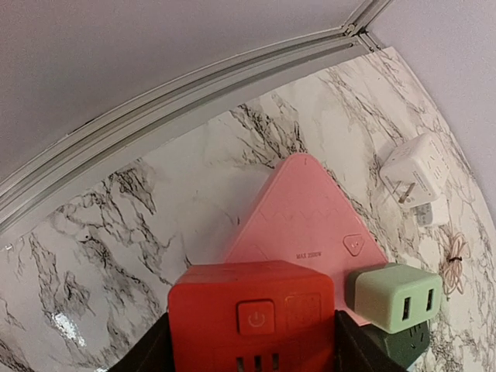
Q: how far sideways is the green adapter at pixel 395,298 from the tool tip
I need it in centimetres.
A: 6.7 cm to the right
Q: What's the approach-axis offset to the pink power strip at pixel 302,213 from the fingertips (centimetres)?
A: About 6.6 cm
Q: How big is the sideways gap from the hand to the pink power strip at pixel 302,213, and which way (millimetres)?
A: 27 mm to the right
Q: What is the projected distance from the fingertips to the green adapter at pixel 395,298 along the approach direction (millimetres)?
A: About 12 mm
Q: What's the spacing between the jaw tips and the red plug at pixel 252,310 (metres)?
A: About 0.022 m
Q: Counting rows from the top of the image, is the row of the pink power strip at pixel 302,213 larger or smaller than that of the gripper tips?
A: Smaller
